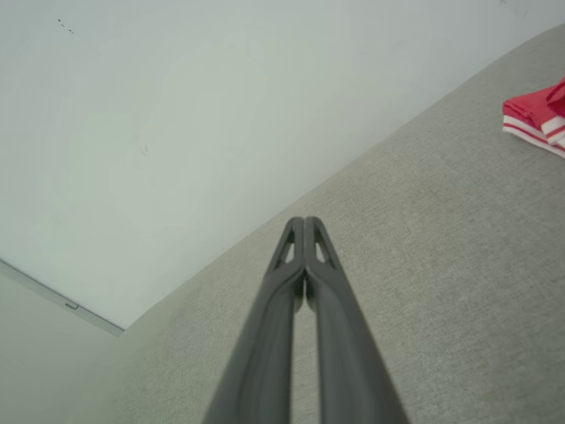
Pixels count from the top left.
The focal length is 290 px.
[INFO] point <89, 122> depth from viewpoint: 65 cm
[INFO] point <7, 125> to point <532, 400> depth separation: 55 cm
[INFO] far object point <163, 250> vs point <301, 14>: point <163, 250>
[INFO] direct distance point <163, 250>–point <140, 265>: 10 cm
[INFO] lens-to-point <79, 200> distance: 77 cm
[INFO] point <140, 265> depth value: 88 cm
